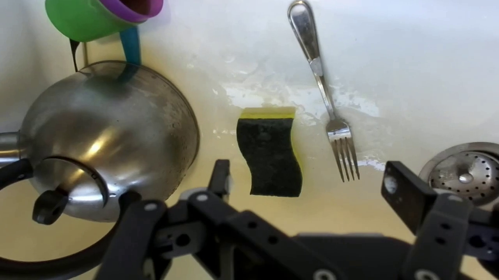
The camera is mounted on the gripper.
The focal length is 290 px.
Question: If we keep only the pixel columns to the left of the drain's center, is the sponge's center kept?
Answer: Yes.

Question: With pixel x increasing to the right, is the kettle's x-coordinate minus the image centre's x negative or positive?
Answer: Negative.

